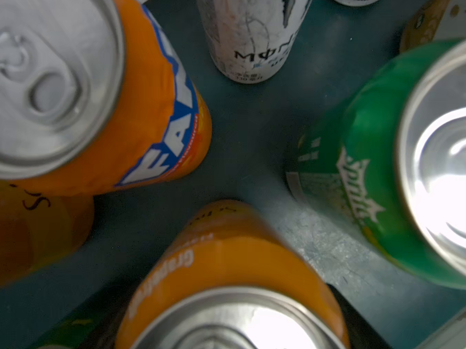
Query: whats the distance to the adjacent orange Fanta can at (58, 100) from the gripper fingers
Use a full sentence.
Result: The gap from the gripper tips to the adjacent orange Fanta can at (58, 100) is around 8.7 cm.
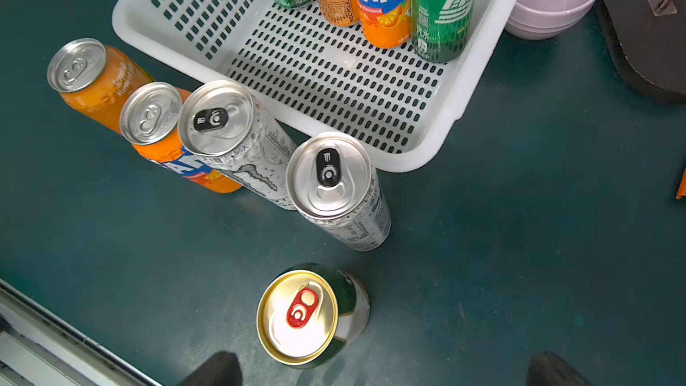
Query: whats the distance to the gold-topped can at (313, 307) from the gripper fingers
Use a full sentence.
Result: The gap from the gripper tips to the gold-topped can at (313, 307) is around 11.1 cm.
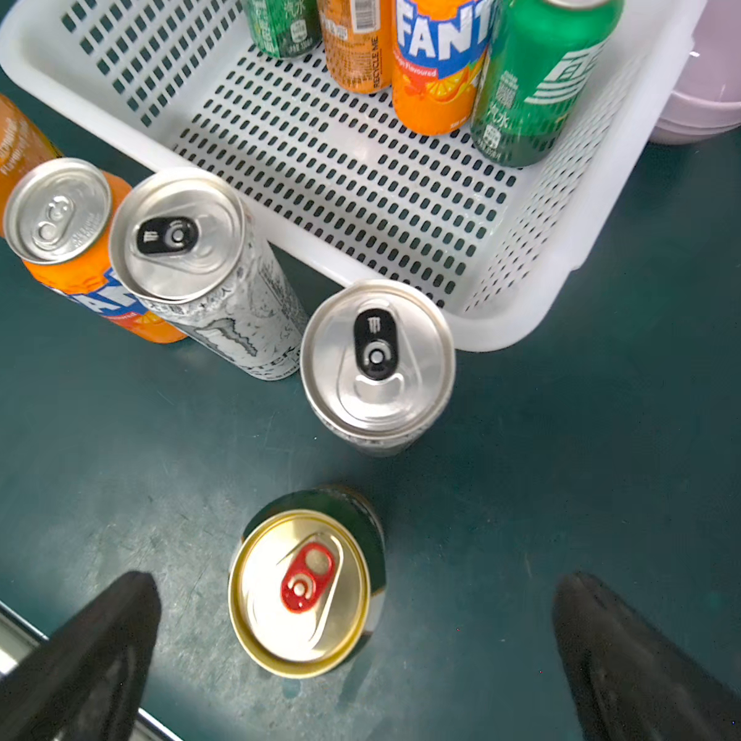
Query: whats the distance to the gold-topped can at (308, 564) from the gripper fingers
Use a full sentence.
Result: The gap from the gripper tips to the gold-topped can at (308, 564) is around 7.0 cm.
